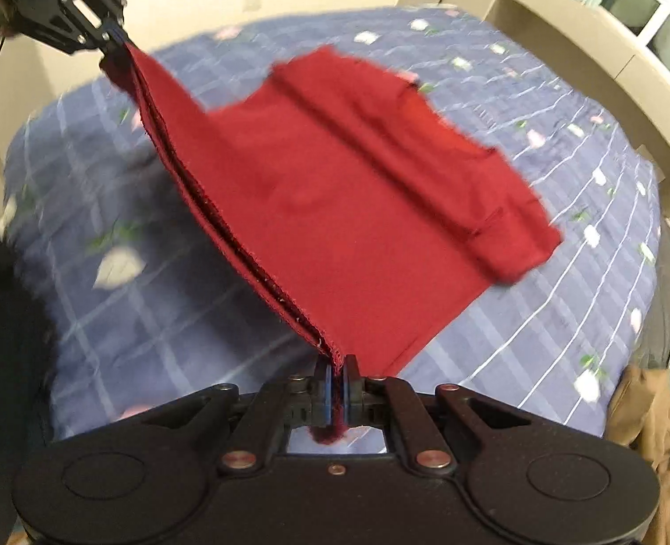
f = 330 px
### how far between the point at [524, 273] and the point at [187, 231]
Use inches. Round it.
15 inches.

### Locate the red shirt with one point. If something is missing from the image, reply 'unknown'.
[355, 199]

### closer to camera: the point at [240, 19] or the point at [537, 179]?
The point at [537, 179].

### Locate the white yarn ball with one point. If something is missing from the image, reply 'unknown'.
unknown

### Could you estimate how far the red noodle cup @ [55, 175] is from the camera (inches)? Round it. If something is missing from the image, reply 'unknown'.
unknown

### Is a bed visible? Yes or no?
Yes.

